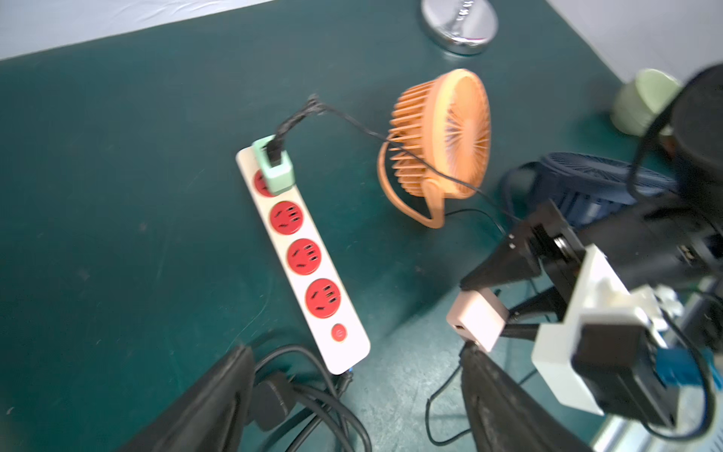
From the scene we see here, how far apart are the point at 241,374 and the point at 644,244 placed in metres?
0.256

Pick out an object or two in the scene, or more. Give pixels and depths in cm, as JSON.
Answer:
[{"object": "cream power strip", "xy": [301, 254], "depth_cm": 26.2}, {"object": "orange desk fan", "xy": [442, 137], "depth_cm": 24.1}, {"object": "green adapter", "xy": [277, 170], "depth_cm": 23.8}, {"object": "pale pink plug cube", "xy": [476, 317], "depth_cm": 21.3}, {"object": "dark blue fan", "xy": [594, 184], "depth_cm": 26.9}]

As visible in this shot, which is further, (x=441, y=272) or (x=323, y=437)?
(x=441, y=272)

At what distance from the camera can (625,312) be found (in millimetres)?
132

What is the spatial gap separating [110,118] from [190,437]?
0.377 meters

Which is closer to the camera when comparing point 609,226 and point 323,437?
point 609,226

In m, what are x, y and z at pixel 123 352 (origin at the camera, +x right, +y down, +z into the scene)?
(-0.217, 0.115, 0.234)

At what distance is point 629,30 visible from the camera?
0.520 m

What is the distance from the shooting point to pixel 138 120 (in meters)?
0.303

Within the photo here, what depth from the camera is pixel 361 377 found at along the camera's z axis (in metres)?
0.264

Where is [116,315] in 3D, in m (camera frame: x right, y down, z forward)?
(-0.231, 0.086, 0.242)

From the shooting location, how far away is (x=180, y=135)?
1.010 ft

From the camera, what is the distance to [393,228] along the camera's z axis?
324 mm

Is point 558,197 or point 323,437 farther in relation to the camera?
point 558,197

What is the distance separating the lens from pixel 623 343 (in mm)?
121

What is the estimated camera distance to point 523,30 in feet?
1.666

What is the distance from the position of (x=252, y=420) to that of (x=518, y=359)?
0.297m

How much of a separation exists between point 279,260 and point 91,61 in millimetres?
333
